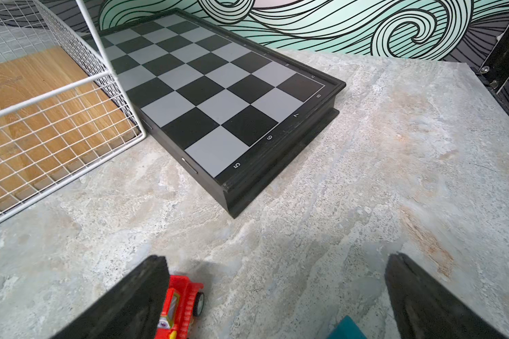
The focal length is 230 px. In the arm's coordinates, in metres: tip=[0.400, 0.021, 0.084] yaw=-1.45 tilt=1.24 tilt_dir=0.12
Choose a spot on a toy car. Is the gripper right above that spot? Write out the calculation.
Toy car: at (185, 298)
Spot straight below the gripper: (270, 313)
Gap right in the picture ≈ -0.054 m
Gap up in the picture ≈ 0.004 m
Picture right, in the arm's axes = (cos(yaw), sin(yaw)) = (cos(-1.45), sin(-1.45)) = (0.121, -0.993)
Picture up, in the arm's axes = (-sin(yaw), cos(yaw)) = (0.993, 0.121)
Move = gap right * picture right + gap up * picture up = -0.054 * (0.121, -0.993) + 0.004 * (0.993, 0.121) = (-0.003, 0.054) m
New position = tip + move = (0.400, 0.021) + (-0.003, 0.054) = (0.397, 0.075) m
Distance to move = sqrt((-0.003)^2 + 0.054^2) = 0.054 m
Lined up (within 0.02 m)? 0.054 >= 0.02, so no
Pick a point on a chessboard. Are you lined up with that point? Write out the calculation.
Chessboard: at (229, 103)
Spot straight below the gripper: (270, 313)
Gap right in the picture ≈ -0.047 m
Gap up in the picture ≈ 0.171 m
Picture right, in the arm's axes = (cos(yaw), sin(yaw)) = (cos(-1.45), sin(-1.45)) = (0.121, -0.993)
Picture up, in the arm's axes = (-sin(yaw), cos(yaw)) = (0.993, 0.121)
Move = gap right * picture right + gap up * picture up = -0.047 * (0.121, -0.993) + 0.171 * (0.993, 0.121) = (0.164, 0.067) m
New position = tip + move = (0.400, 0.021) + (0.164, 0.067) = (0.564, 0.088) m
Distance to move = sqrt(0.164^2 + 0.067^2) = 0.177 m
Lined up (within 0.02 m)? 0.177 >= 0.02, so no
